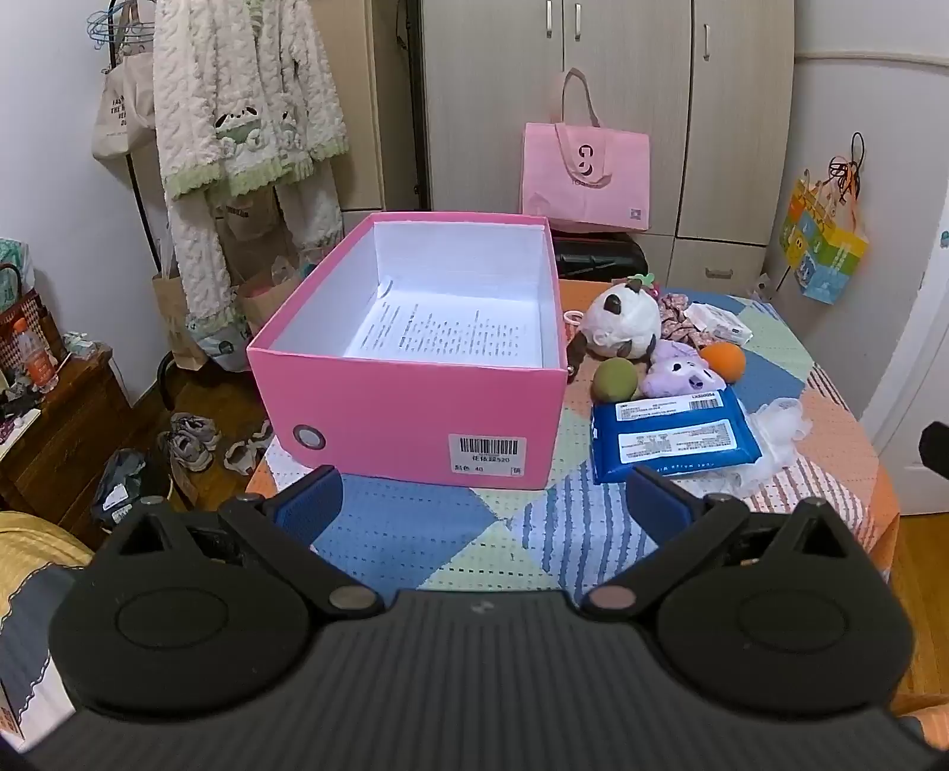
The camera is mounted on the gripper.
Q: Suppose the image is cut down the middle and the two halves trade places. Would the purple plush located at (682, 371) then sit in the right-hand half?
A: no
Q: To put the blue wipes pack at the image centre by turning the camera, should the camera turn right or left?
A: right
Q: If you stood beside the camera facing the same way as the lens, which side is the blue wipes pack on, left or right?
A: right
